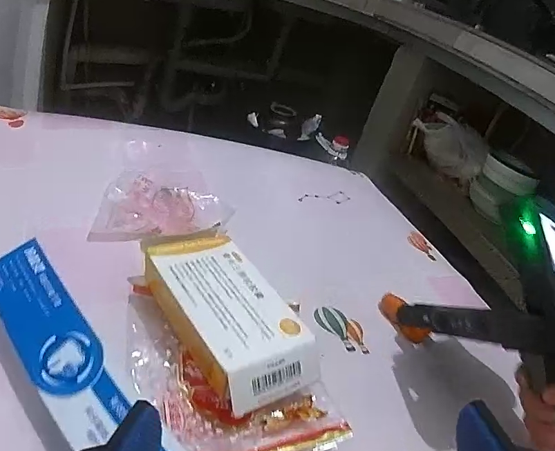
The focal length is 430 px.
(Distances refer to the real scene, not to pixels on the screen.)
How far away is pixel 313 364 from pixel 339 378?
2.06 inches

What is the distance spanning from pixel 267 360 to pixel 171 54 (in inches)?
53.46

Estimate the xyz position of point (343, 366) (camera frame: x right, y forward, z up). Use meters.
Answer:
(0.050, 0.307, -0.106)

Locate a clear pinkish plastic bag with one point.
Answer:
(159,206)

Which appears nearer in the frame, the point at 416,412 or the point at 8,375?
the point at 8,375

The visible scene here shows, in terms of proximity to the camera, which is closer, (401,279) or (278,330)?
(278,330)

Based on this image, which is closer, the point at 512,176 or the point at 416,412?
the point at 416,412

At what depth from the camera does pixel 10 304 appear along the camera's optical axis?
21.6 centimetres

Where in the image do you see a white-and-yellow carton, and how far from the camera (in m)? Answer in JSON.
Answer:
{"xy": [233, 331], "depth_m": 0.244}

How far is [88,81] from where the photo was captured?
1416mm

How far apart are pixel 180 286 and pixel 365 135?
3.625 feet

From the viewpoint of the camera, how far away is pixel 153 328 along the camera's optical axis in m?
0.283

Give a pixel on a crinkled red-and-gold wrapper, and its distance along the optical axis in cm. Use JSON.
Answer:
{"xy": [262, 427], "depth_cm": 23.7}

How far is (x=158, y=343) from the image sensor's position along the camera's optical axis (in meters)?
0.274

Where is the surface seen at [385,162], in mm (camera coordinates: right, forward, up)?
(310, 1212, 190)

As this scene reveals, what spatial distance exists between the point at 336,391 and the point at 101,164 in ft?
1.129

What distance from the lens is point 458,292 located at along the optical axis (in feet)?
1.472

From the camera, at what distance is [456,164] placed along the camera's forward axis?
108.5 centimetres

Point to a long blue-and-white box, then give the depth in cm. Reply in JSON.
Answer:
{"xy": [74, 357], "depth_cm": 19.9}

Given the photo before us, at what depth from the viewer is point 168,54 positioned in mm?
1363

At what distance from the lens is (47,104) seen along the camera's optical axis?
1206 millimetres
